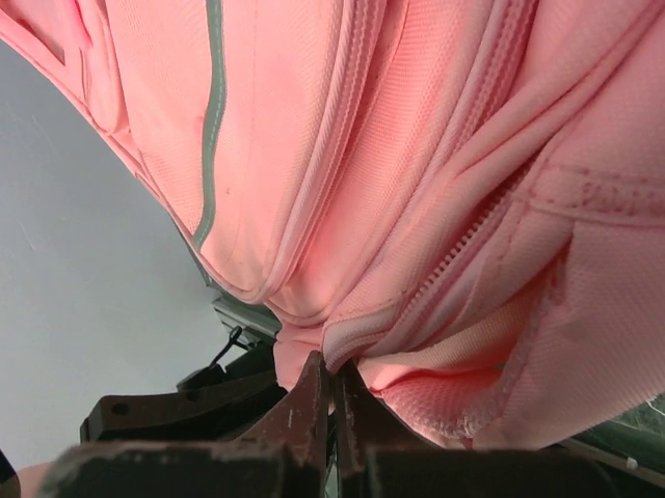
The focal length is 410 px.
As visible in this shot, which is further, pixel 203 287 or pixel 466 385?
pixel 203 287

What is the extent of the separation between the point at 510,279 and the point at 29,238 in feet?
2.56

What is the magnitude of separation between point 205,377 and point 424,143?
0.16 metres

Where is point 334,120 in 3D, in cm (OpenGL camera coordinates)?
(-0.1, 3.5, -10.7)

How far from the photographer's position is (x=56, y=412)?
0.70 meters

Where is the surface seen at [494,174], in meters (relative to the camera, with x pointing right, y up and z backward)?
(0.033, 0.017, -0.085)

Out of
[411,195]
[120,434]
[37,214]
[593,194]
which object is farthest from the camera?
[37,214]

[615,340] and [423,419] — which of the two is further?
[423,419]

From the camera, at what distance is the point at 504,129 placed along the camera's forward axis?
0.08 meters

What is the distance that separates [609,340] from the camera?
82 mm

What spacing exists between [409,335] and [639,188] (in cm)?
6.3

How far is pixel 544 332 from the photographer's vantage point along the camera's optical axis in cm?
8.9

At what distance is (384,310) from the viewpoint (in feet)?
0.36

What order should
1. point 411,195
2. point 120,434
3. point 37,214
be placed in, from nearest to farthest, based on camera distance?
point 411,195
point 120,434
point 37,214

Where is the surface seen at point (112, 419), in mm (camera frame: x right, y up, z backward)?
(-90, -67, -162)

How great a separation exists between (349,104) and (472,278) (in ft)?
0.17

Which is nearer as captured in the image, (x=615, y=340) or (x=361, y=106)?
(x=615, y=340)

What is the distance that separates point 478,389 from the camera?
11.4cm

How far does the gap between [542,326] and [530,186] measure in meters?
0.03

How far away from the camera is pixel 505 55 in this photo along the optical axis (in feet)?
0.26

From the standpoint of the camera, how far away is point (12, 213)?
639 millimetres

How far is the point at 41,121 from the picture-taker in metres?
0.64

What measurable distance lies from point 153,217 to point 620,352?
30.25 inches
